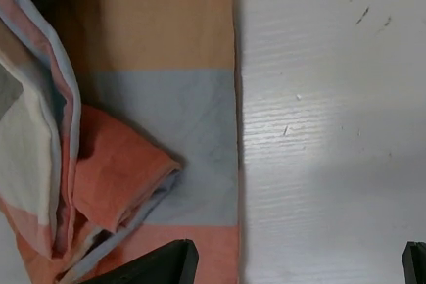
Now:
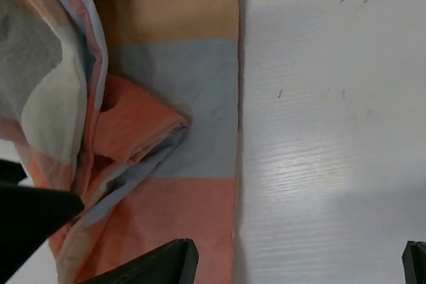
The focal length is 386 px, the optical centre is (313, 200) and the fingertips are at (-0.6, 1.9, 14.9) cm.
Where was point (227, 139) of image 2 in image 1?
[227, 183]
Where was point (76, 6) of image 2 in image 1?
[35, 38]
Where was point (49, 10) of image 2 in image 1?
[1, 47]
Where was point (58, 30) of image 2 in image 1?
[16, 71]
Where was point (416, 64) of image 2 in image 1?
out of view
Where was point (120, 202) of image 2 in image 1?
[110, 250]
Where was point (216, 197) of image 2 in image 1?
[218, 245]
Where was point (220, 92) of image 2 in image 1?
[216, 131]
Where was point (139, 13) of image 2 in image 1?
[112, 33]
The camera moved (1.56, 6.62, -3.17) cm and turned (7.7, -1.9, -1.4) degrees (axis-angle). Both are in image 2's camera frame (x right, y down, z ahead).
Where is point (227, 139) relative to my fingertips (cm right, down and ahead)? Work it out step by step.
In image 1: (227, 183)
Lens distortion: small
Without the rotation = (227, 183) rotated by (-7.7, 1.9, 1.4) degrees = (240, 233)
Shift in y = 233 - 139 = 94 px
Pixels from centre = 233 - 200 = 33 px
Depth = (focal length × move down - pixels from centre × move ahead) / shift = (386 × 6.62 - 33 × (-3.17)) / 94 = (2555.32 - (-104.61)) / 94 = 2659.93 / 94 = 28.3 cm
Right of the camera = (x - centre x) × depth / focal length = (227 - 313) × 28.3 / 386 = -6.3 cm
Down from the camera = (y - centre y) × depth / focal length = (139 - 200) × 28.3 / 386 = -4.5 cm
Offset = (right, down, depth) - fingertips = (-6.3, -4.5, 28.3) - (-0.6, 1.9, 14.9) = (-5.7, -6.4, 13.4) cm
Would closing now pinch that exact spot? no
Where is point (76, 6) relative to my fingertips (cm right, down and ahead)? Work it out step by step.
In image 1: (35, 38)
Lens distortion: small
Without the rotation = (35, 38) rotated by (-7.7, 1.9, 1.4) degrees = (69, 93)
Shift in y = 93 - 6 = 87 px
Pixels from centre = 93 - 200 = -107 px
Depth = (focal length × move down - pixels from centre × move ahead) / shift = (386 × 6.62 - (-107) × (-3.17)) / 87 = (2555.32 - 339.19) / 87 = 2216.13 / 87 = 25.5 cm
Right of the camera ≈ -15.9 cm
Down from the camera ≈ -13.1 cm
Offset = (right, down, depth) - fingertips = (-15.9, -13.1, 25.5) - (-0.6, 1.9, 14.9) = (-15.3, -15.0, 10.6) cm
Would closing now pinch that exact spot? no
